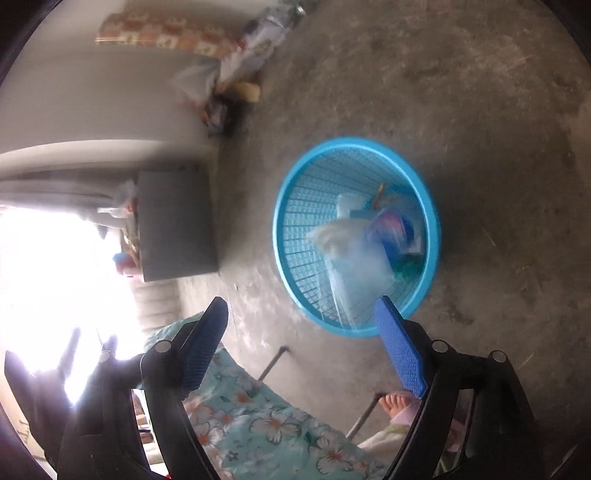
For this photo, is the spot at pixel (166, 118) or the spot at pixel (355, 172) closer to the camera?
The spot at pixel (355, 172).
distance from camera to the spot at pixel (143, 88)?
30.4 inches.
I need to know which of the spot at pixel (405, 165) and the spot at pixel (237, 211) is farther from the camera.
The spot at pixel (237, 211).
Find the distance between the spot at pixel (185, 79) and the camera.
33.1 inches.
how far between the spot at pixel (166, 118) and the spot at pixel (355, 172)
42.1 inches.
What depth does the camera see the spot at pixel (229, 253) at?
40.9 inches.
So how far is the spot at pixel (237, 211) from the spot at pixel (405, 165)?
32.2 inches.
